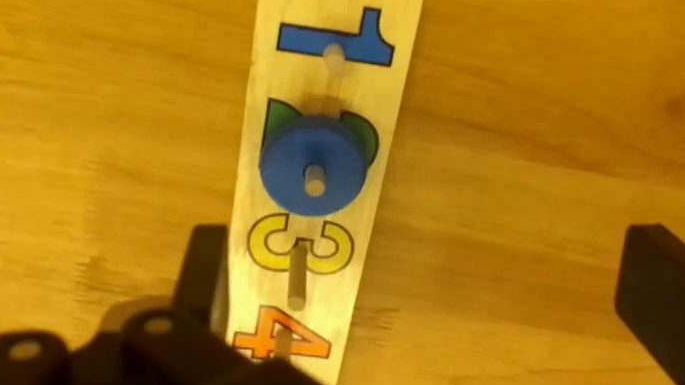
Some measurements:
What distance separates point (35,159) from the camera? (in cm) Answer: Close to 27.4 cm.
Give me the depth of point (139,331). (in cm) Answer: Somewhere near 11.0 cm.
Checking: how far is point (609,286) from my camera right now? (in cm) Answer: Roughly 31.3 cm.
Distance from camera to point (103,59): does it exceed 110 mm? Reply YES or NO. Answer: YES.
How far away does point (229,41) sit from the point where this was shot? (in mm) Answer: The depth is 255 mm.
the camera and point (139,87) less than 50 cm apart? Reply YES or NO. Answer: YES.
